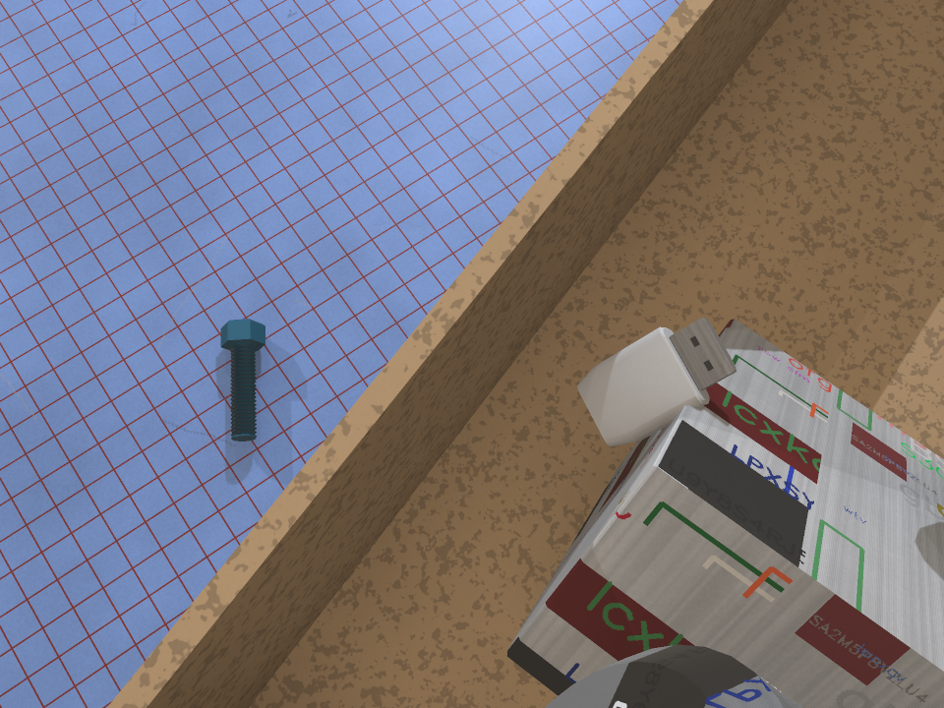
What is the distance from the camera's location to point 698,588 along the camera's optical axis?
0.18m

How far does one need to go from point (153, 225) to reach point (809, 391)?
218mm

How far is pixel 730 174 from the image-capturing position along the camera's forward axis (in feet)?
1.05

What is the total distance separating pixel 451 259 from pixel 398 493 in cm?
9.2

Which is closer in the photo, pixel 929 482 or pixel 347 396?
pixel 929 482

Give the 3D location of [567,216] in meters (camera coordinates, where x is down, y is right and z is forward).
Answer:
(-0.032, 0.023, 0.213)

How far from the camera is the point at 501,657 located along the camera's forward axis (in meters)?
0.27

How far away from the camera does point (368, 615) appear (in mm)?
272

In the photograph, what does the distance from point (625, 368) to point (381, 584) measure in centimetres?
11.3

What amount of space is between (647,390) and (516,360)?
96 millimetres

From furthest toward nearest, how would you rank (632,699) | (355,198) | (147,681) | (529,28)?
1. (529,28)
2. (355,198)
3. (147,681)
4. (632,699)

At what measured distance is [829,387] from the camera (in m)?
0.25

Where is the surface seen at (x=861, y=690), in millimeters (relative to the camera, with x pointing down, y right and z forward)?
(64, 74, 172)

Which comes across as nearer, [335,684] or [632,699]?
[632,699]

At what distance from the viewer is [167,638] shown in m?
0.16

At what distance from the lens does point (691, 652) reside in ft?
0.44

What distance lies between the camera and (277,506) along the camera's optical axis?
0.540 feet
